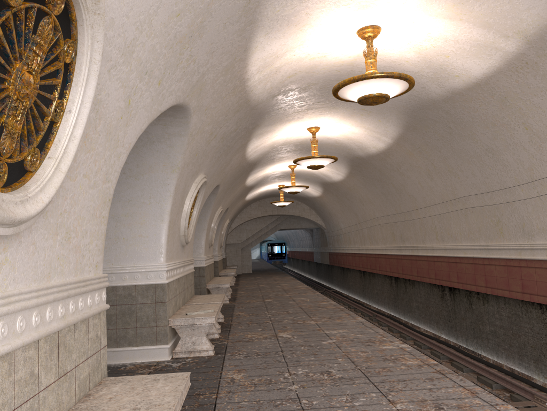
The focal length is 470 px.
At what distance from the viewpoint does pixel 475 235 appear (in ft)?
30.5

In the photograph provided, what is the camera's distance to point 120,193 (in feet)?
19.9

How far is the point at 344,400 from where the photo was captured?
13.7ft

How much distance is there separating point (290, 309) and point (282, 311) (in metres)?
0.41

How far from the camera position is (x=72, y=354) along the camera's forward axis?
2.79 metres

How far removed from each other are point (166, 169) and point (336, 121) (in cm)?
520

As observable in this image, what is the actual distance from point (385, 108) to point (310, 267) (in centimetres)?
2604

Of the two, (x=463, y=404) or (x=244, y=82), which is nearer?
(x=463, y=404)

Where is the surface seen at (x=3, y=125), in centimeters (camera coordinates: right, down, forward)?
(-106, -31, 186)

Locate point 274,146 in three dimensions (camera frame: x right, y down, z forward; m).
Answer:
(0.03, -1.46, 11.86)

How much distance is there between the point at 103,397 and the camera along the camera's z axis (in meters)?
2.89

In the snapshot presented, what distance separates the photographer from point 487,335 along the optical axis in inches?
363

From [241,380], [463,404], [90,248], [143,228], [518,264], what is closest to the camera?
[90,248]

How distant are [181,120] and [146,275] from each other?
2151 mm

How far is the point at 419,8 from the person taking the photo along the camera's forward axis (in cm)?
541

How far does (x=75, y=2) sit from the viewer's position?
2091 millimetres

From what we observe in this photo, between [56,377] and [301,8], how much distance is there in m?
4.04

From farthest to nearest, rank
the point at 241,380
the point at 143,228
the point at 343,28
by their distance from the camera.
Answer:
the point at 143,228
the point at 343,28
the point at 241,380

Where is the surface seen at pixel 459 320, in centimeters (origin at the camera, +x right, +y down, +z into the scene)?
(410, 254, 1044)

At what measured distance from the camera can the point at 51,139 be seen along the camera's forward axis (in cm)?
233

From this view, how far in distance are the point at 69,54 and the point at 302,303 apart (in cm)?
981

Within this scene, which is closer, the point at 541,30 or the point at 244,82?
the point at 541,30
